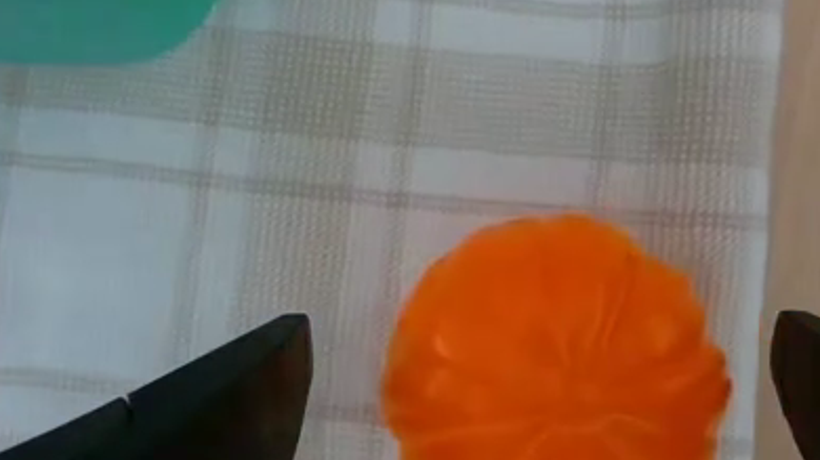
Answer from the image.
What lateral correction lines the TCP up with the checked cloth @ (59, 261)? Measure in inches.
left by 3.3 in
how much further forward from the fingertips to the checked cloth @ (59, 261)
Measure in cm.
1.7 cm
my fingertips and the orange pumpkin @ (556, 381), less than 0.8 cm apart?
no
